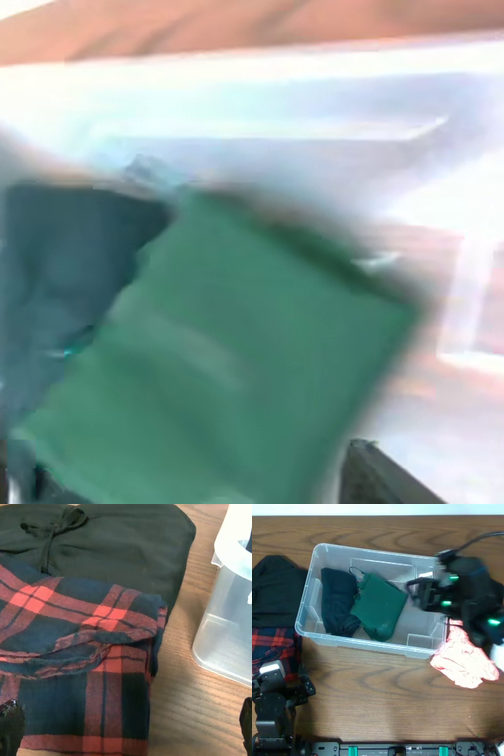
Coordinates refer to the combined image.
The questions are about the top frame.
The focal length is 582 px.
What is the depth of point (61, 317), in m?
0.349
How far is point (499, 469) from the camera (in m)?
0.262
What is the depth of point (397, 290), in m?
0.308
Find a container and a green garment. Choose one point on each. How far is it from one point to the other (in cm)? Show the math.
Container: at (142, 85), depth ~ 28.7 cm
Green garment: at (222, 374), depth ~ 28.7 cm
Gap across the image ~ 14.9 cm
Depth gap = 28.7 - 28.7 = 0.0 cm
Total distance = sqrt(gap across the image**2 + depth gap**2) = sqrt(14.9**2 + 0.0**2) = 14.9 cm
